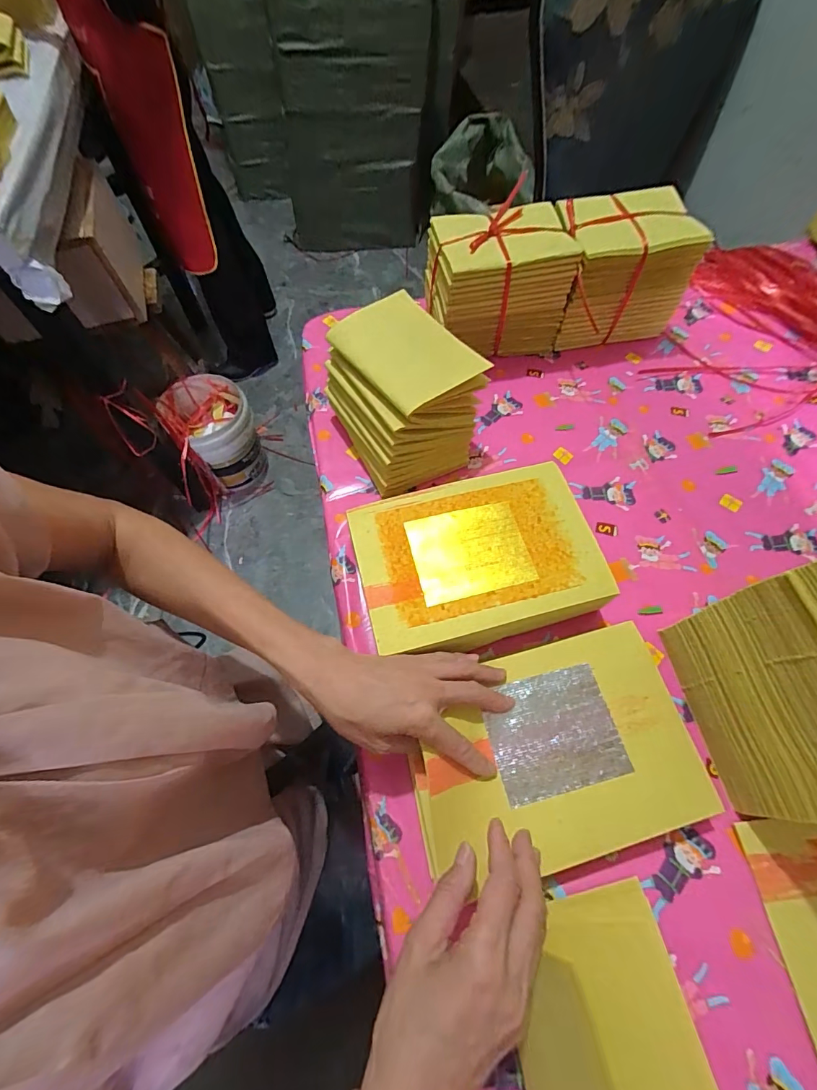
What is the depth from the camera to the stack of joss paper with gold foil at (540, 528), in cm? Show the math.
Opposite edges: (364, 599), (595, 538)
Actual span parallel to the image plane ≈ 24.5 cm
Apparent span = √((595 - 364)² + (599 - 538)²) = 239 px
Focal length ≈ 430 px
Distance = focal length × actual span / apparent span = 430 × 24.5 / 239 = 44.1 cm
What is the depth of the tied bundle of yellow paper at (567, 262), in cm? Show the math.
Opposite edges: (423, 275), (712, 242)
Actual span parallel to the image plane ≈ 38.7 cm
Apparent span = √((712 - 423)² + (275 - 242)²) = 291 px
Distance = focal length × actual span / apparent span = 430 × 38.7 / 291 = 57.2 cm
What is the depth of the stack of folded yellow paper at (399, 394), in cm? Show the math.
Opposite edges: (369, 304), (455, 471)
Actual span parallel to the image plane ≈ 21.9 cm
Apparent span = √((455 - 369)² + (471 - 304)²) = 188 px
Distance = focal length × actual span / apparent span = 430 × 21.9 / 188 = 50.1 cm
